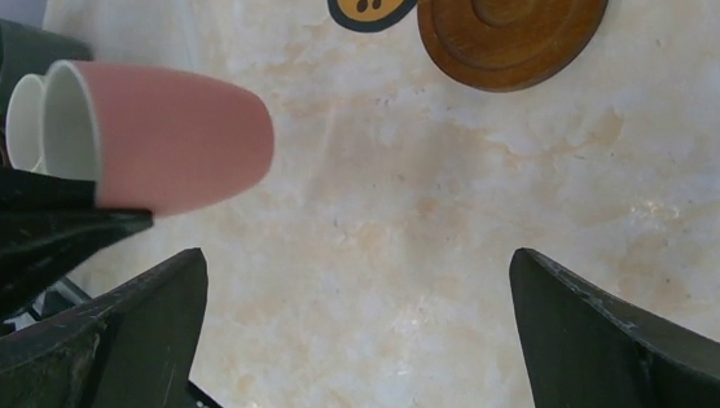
<question>Along the viewing direction, how far away is the surface at (60, 22)?</question>
<answer>about 0.649 meters</answer>
<question>What's the length of the vector from the surface at (650, 254) to the surface at (404, 49)?</question>
<answer>about 0.187 meters</answer>
<question>For the surface at (317, 382) and the surface at (472, 161), how much farther from the camera is the first?</question>
<answer>about 0.072 meters</answer>
<question>i need the depth for the surface at (574, 97)</question>
<answer>about 0.286 meters</answer>
<question>The surface at (650, 254) vs the surface at (404, 49): is the first one nearer the camera? Return a boolean.</question>
<answer>true</answer>
<question>Is the surface at (64, 162) at less than 0.47 meters from the camera? Return a boolean.</question>
<answer>true</answer>
<question>So how far is the surface at (64, 162) from the surface at (472, 161)?</question>
<answer>about 0.226 meters</answer>
